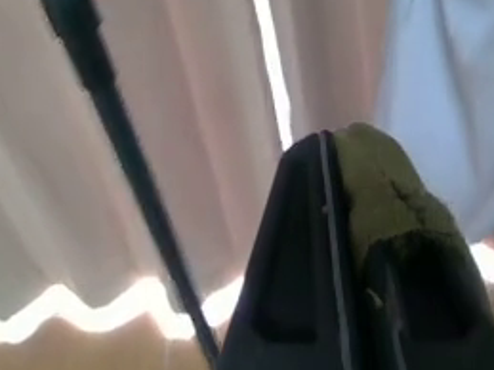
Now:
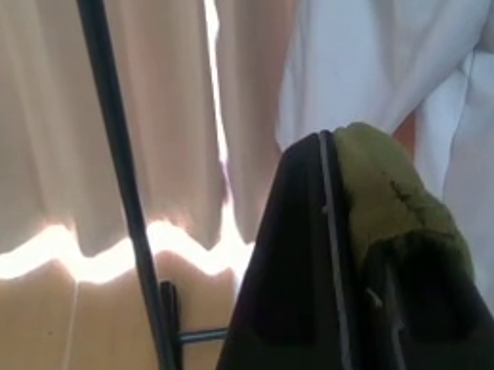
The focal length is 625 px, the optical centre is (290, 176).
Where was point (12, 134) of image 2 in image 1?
[99, 202]
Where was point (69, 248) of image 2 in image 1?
[159, 302]
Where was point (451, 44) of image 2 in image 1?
out of view
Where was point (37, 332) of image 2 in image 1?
out of view
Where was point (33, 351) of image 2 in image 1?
out of view
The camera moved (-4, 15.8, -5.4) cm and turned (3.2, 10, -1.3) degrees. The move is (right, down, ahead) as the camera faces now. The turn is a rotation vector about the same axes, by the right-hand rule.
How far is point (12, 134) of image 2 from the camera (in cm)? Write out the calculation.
In image 1: (99, 202)
Lens distortion: small
Without the rotation = (99, 202) rotated by (-3.2, -10, 1.3) degrees = (-30, 234)
Shift in y = 234 - 134 = 100 px
Pixels from centre = 234 - 176 = 58 px
Depth = (focal length × move down - pixels from centre × move ahead) / shift = (625 × 15.8 - 58 × (-5.4)) / 100 = (9875 - (-313.2)) / 100 = 10188.2 / 100 = 101.9 cm
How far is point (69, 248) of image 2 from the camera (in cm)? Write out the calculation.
In image 1: (159, 302)
Lens distortion: small
Without the rotation = (159, 302) rotated by (-3.2, -10, 1.3) degrees = (33, 342)
Shift in y = 342 - 248 = 94 px
Pixels from centre = 342 - 176 = 166 px
Depth = (focal length × move down - pixels from centre × move ahead) / shift = (625 × 15.8 - 166 × (-5.4)) / 94 = (9875 - (-896.4)) / 94 = 10771.4 / 94 = 114.6 cm
